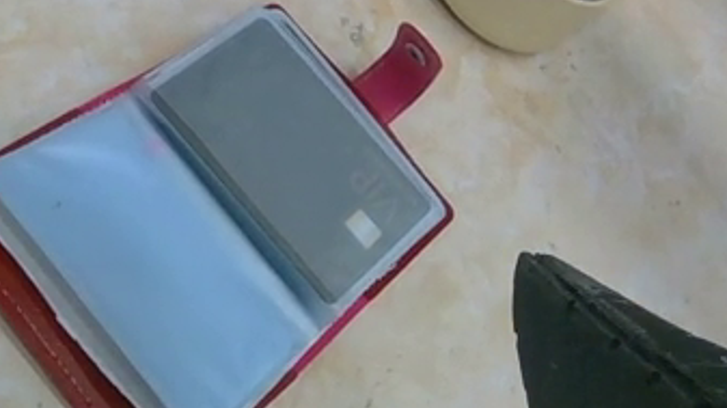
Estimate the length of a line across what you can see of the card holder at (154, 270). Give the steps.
Actual size ≈ 9.8 cm
Opposite edges: (138, 79), (333, 335)
Size in the image = √((333 − 138)² + (335 − 79)²) = 322 px
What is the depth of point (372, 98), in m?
0.345
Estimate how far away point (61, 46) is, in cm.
29.9
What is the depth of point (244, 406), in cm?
25.3
